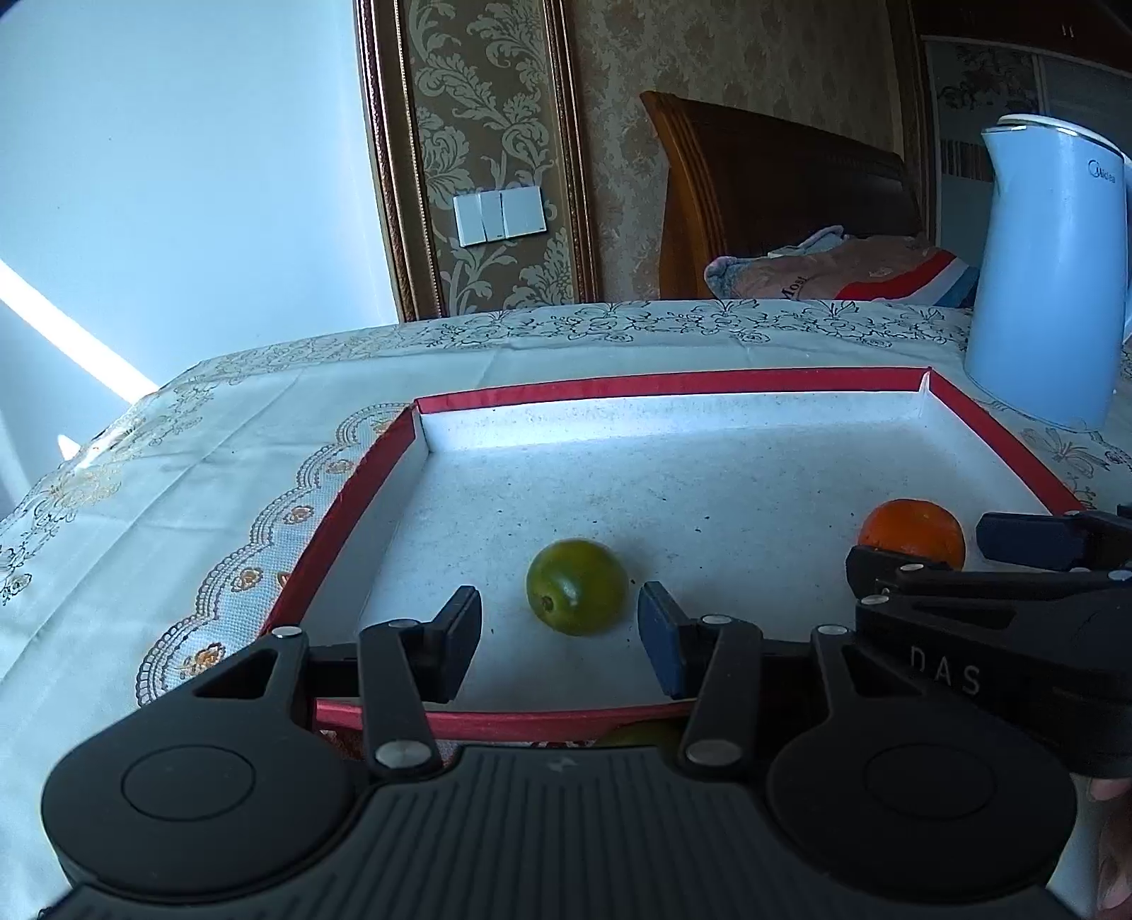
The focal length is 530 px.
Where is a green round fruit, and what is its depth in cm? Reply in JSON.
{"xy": [575, 582], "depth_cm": 16.9}
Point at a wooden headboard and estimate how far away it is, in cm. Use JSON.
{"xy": [752, 183], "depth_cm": 112.2}
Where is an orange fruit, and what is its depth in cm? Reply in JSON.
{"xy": [902, 525], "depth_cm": 16.1}
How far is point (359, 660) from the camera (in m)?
0.09
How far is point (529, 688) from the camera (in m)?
0.16
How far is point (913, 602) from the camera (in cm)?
10.1
